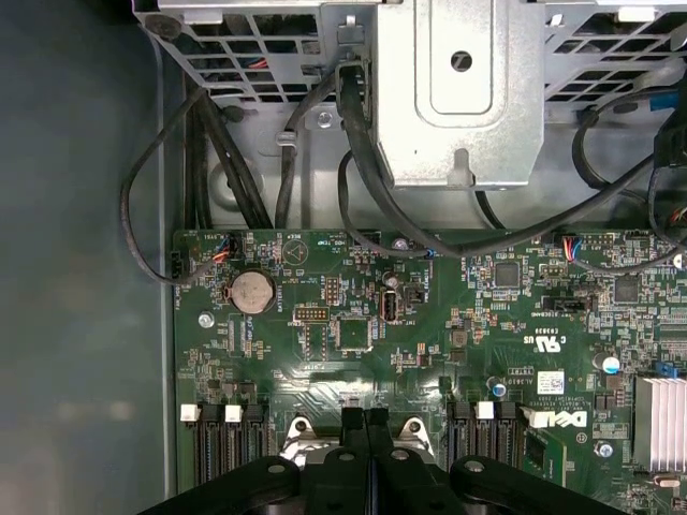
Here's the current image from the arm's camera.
Q: Is the measured width of the round coin battery below 1 cm? Reply YES or NO.
A: NO
Q: Against the round coin battery, is the metal drive cage farther from or nearer to the camera? Reply farther or closer.
A: Closer
Q: one word, left or right: which side of the metal drive cage is the round coin battery on in the picture?
A: Left
Q: Within the camera frame, is the round coin battery situated up or down from the metal drive cage?
A: Down
